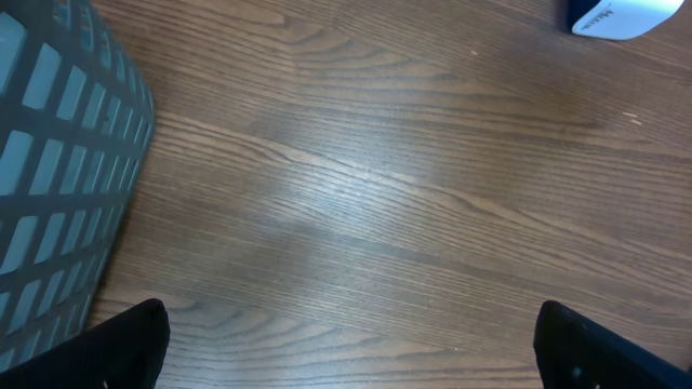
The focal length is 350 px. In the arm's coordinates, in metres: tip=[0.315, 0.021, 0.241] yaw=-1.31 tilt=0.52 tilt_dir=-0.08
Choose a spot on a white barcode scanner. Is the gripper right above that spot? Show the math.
White barcode scanner: at (609, 19)
Spot straight below the gripper: (297, 237)
Error right in the image ≈ 0.321 m
Error up in the image ≈ 0.231 m
Image right, in the arm's axes = (cos(yaw), sin(yaw)) = (cos(-1.31), sin(-1.31)) = (0.258, -0.966)
Image up, in the arm's axes = (-sin(yaw), cos(yaw)) = (0.966, 0.258)
Move = error right × image right + error up × image up = 0.321 × (0.258, -0.966) + 0.231 × (0.966, 0.258) = (0.306, -0.250) m
New position = tip + move = (0.315, 0.021) + (0.306, -0.250) = (0.621, -0.229) m
Distance to move = √(0.306² + (-0.250)²) = 0.395 m
Lined up (within 0.02 m)? 0.395 ≥ 0.02, so no
